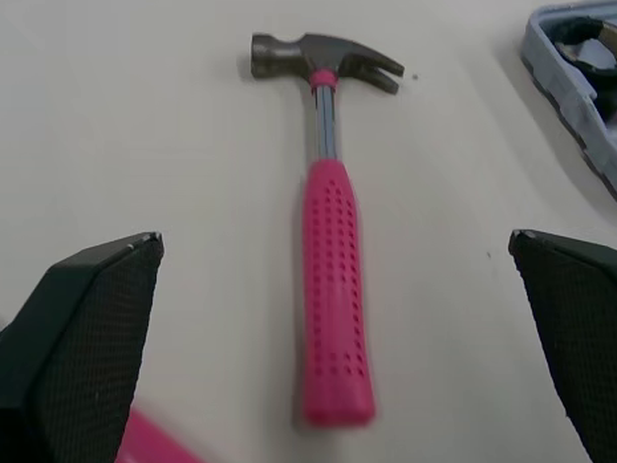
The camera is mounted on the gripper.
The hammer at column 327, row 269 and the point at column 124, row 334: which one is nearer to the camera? The point at column 124, row 334 is in front.
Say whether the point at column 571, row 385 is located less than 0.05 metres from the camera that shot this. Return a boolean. false
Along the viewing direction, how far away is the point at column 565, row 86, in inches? The camera is 9.4 inches from the point at column 565, row 86.
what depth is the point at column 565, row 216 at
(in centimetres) Looks like 21.6 centimetres.
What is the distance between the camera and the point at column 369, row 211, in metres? Approximately 0.215 metres.
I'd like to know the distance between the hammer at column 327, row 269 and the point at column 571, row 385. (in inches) It comes to 4.3 inches.
